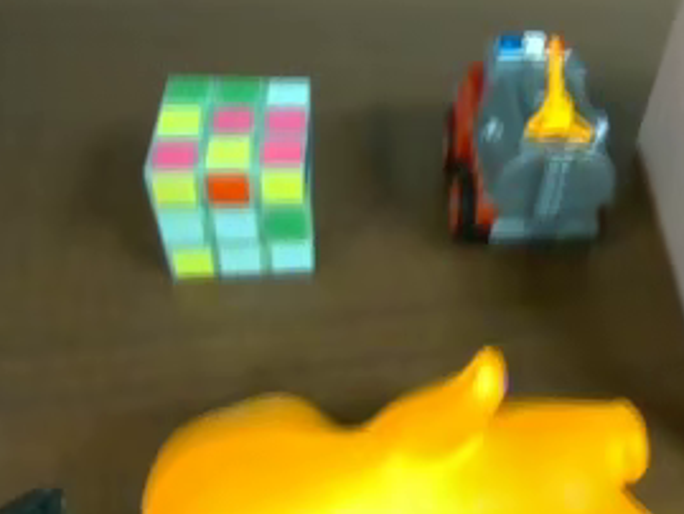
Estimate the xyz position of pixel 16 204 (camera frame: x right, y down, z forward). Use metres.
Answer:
(-0.132, -0.022, 0.369)

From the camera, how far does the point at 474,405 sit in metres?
0.201

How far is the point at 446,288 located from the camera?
33.2cm

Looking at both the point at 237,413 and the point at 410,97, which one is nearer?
the point at 237,413

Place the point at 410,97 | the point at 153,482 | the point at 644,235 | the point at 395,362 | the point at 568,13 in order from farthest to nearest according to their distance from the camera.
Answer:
1. the point at 568,13
2. the point at 410,97
3. the point at 644,235
4. the point at 395,362
5. the point at 153,482

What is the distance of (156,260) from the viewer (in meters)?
0.346

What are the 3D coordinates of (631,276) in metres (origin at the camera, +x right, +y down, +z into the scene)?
(0.122, 0.008, 0.334)

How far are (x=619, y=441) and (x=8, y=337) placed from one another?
0.223 meters

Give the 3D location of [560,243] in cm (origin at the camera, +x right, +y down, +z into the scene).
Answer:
(9.5, -0.6, 34.7)

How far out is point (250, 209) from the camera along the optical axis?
1.004ft

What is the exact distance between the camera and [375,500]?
0.203 metres

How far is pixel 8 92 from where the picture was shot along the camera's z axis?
42.4cm

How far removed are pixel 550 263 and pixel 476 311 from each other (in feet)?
0.140

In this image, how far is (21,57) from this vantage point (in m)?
0.444

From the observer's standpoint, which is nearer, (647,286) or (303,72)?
(647,286)

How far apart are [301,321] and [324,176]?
0.083m

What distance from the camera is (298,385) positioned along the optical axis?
30.3 centimetres

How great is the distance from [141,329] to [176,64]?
0.171 m

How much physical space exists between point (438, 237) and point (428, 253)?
10 mm

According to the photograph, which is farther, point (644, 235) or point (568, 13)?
point (568, 13)

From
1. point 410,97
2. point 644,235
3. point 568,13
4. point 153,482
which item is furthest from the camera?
point 568,13

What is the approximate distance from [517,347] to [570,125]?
87 millimetres

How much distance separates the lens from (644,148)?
382 mm
